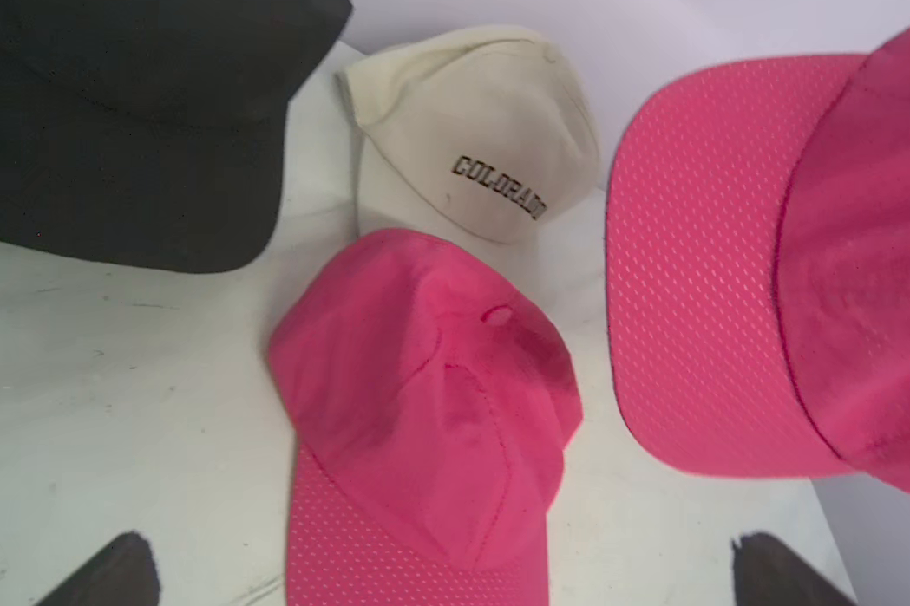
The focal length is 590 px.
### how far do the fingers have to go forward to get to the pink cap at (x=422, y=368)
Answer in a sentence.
Looking down the gripper's axis, the fingertips are behind the pink cap at (x=422, y=368) by 15.9 cm.

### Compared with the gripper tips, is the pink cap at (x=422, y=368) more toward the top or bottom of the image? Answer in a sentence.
The pink cap at (x=422, y=368) is nearer the top of the image than the gripper tips.

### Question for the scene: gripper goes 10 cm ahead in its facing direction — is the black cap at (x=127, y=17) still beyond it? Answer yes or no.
yes

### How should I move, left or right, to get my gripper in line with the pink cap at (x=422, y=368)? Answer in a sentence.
To bring the tool in line with the pink cap at (x=422, y=368), nudge it left.

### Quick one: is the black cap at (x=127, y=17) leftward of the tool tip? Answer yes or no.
yes

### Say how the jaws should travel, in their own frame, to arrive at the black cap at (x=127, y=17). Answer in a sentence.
The gripper should go 14.9 cm left, 5.1 cm up and 22.0 cm forward.

